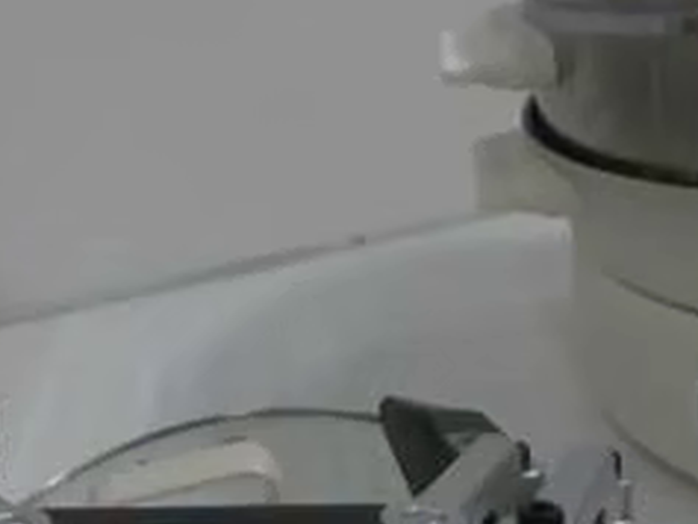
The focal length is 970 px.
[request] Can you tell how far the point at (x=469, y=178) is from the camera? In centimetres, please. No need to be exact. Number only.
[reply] 78
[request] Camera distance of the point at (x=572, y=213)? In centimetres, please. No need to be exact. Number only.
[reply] 44
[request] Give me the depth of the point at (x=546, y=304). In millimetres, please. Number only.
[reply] 638
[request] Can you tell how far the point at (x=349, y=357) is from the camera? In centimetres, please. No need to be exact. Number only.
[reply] 62
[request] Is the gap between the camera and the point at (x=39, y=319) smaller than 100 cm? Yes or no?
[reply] Yes
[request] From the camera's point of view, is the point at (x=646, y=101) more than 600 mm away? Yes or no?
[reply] No
